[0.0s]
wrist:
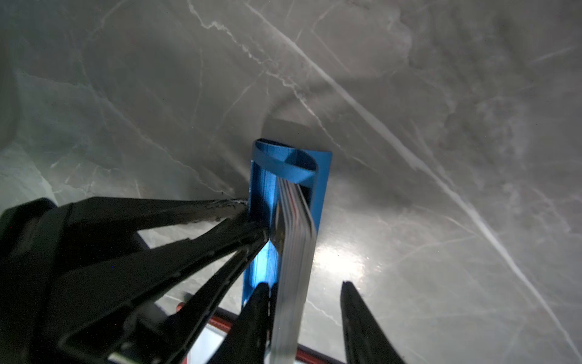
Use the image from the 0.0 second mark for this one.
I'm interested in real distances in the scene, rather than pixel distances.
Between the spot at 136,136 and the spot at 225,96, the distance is 3.1in.
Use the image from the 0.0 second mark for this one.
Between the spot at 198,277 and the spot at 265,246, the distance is 3.3in.
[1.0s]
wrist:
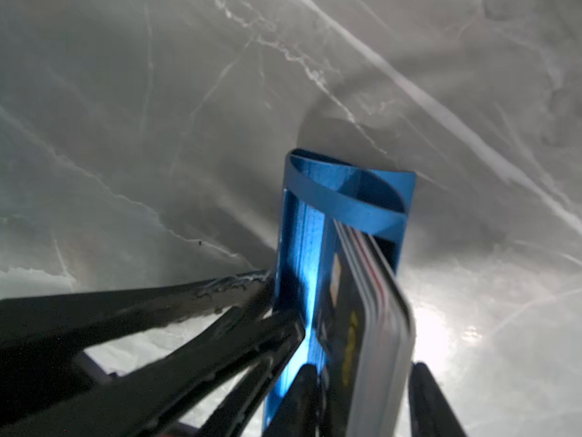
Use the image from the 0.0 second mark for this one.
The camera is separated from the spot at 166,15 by 4.7in.
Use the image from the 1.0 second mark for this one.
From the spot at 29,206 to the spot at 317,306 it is 5.6in.
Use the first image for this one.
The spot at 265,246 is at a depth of 5.0in.
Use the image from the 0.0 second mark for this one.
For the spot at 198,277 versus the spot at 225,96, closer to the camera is the spot at 225,96.
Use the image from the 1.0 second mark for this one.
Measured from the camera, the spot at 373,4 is 3.8in away.
